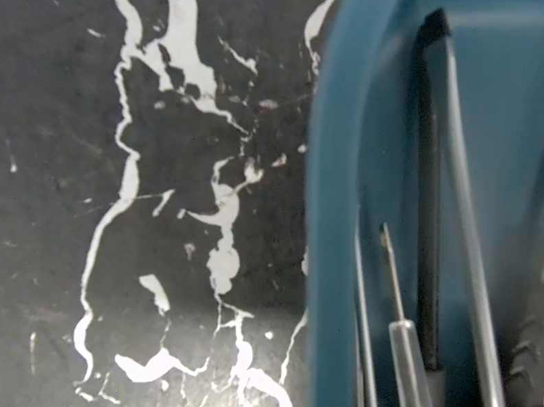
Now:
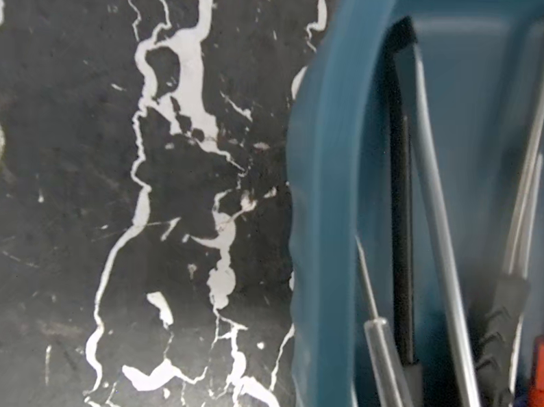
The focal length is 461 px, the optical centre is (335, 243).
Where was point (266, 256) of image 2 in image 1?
[275, 235]
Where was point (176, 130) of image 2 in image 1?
[166, 86]
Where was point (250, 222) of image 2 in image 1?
[256, 195]
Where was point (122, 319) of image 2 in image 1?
[113, 305]
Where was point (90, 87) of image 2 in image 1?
[62, 33]
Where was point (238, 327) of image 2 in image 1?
[243, 315]
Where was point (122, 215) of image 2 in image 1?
[108, 186]
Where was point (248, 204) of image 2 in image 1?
[253, 174]
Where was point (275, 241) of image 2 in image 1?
[286, 217]
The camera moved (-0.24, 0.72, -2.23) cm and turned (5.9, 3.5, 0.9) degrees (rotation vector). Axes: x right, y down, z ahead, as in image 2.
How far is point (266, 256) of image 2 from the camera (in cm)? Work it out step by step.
Match in image 1: (275, 235)
Lens distortion: small
With the camera's turn undone = (275, 235) rotated by (-5.9, -3.5, -0.9) degrees = (246, 284)
Disparity in y = 284 − 256 = 28 px
Pixels from centre = 284 − 243 = 41 px
Depth = (focal length × move down − pixels from centre × move ahead) ÷ disparity = (461 × 0.72 − 41 × (-2.23)) ÷ 28 = (331.92 − (-91.43)) ÷ 28 = 423.35 ÷ 28 = 15.1 cm
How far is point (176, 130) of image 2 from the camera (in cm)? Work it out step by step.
Match in image 1: (166, 86)
Lens distortion: small, but non-square pixels can throw off triangulation
Depth by eye ≈ 14.0 cm
